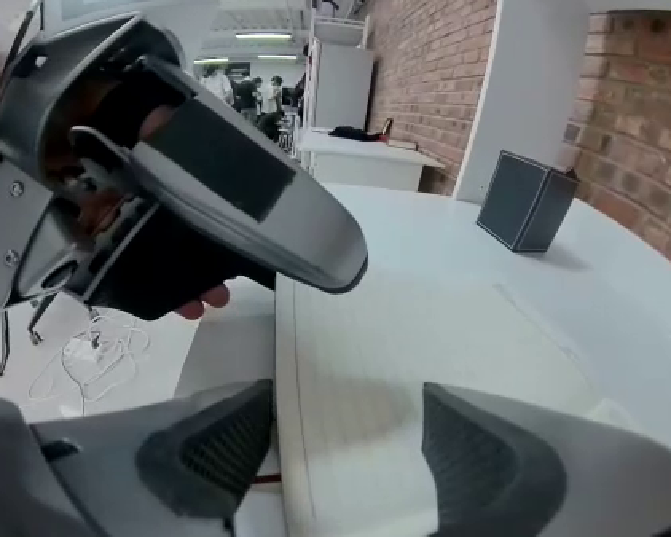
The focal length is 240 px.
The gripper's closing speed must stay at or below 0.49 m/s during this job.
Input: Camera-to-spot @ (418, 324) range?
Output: roughly 16.5 cm
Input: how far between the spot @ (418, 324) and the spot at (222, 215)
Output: roughly 14.5 cm
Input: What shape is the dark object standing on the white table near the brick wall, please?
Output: Box-like, with flat sides
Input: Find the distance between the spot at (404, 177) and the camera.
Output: roughly 97.8 cm
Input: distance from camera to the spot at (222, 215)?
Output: roughly 7.3 cm
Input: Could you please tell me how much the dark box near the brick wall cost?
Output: The photo can't show its price.
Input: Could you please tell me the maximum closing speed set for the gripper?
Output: 0.49 m/s
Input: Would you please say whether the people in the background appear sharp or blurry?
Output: The people in the background look small and blurry, without fine detail.
